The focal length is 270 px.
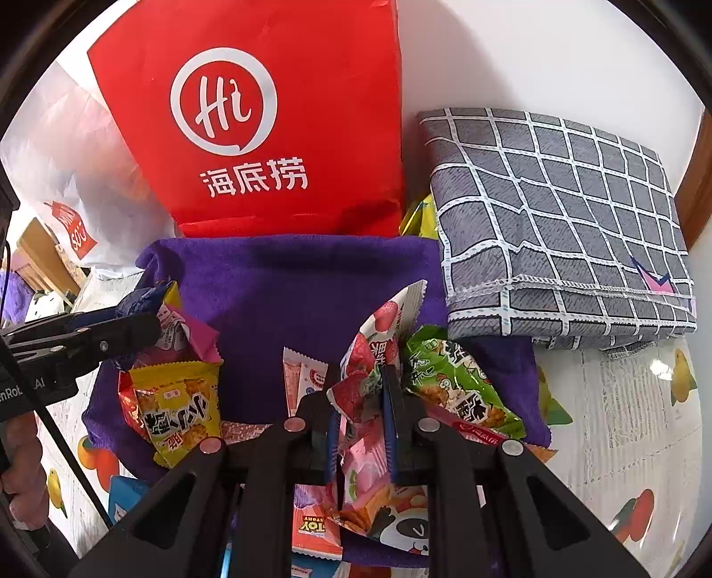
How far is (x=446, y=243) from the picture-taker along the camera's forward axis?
176 millimetres

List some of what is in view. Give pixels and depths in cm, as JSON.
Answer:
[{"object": "folded grey checked cloth", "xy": [556, 222], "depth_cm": 16.4}, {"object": "green packet", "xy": [459, 383], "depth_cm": 12.7}, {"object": "yellow packet", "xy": [183, 409], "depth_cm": 11.5}, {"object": "strawberry-print snack packet", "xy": [378, 338], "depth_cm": 11.0}]

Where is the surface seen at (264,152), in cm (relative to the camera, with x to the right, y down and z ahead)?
(-6.5, -10.1, 15.8)

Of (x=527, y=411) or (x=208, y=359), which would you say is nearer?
(x=527, y=411)

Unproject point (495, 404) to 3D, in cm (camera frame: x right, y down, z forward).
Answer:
(6.5, 4.9, 11.5)

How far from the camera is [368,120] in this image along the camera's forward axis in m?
0.137

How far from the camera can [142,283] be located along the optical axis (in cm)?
21.1

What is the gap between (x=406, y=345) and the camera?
0.135m

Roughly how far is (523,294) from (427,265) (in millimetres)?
77

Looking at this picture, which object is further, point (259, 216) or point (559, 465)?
point (259, 216)

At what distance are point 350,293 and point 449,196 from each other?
103 mm

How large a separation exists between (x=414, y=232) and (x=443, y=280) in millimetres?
64

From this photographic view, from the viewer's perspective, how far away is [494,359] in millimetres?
144

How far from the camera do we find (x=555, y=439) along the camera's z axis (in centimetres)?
13.6

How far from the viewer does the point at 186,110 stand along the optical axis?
0.403ft

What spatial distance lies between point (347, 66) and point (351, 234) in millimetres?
132

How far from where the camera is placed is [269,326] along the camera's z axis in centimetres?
20.5

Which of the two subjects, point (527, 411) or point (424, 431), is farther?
point (527, 411)
